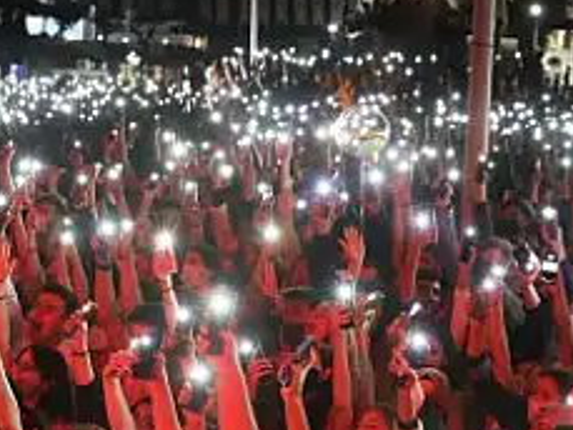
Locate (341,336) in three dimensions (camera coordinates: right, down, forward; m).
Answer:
(0.23, 0.52, 6.29)

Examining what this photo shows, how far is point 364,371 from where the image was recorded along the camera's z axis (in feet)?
21.7

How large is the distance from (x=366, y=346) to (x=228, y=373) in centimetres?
180

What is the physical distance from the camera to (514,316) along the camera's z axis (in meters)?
8.36

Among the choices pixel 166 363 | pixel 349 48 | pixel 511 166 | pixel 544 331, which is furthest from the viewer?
pixel 349 48

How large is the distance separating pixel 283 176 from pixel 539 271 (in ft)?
12.7

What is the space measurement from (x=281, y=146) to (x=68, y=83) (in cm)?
1930

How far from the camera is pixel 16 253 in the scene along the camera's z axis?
931 centimetres

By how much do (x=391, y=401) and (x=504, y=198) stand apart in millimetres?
7030

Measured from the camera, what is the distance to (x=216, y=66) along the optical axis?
36.0 meters

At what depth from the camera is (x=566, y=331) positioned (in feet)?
26.9

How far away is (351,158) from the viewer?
59.0 feet

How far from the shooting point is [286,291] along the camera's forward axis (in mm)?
8684

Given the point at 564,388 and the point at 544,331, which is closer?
the point at 564,388

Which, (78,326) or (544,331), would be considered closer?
(78,326)

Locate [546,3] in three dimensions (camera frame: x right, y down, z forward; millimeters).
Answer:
(12559, -10227, 71787)

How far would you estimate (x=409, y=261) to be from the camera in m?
9.90

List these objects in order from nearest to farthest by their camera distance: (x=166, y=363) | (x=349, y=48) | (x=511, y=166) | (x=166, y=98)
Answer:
(x=166, y=363) → (x=511, y=166) → (x=166, y=98) → (x=349, y=48)

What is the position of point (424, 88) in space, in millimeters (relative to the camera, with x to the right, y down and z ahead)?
(3062, -2821, 33018)

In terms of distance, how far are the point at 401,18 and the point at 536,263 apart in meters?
38.8

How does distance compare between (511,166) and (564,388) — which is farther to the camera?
(511,166)

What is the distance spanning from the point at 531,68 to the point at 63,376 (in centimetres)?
3516

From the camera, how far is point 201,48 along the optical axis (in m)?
58.5
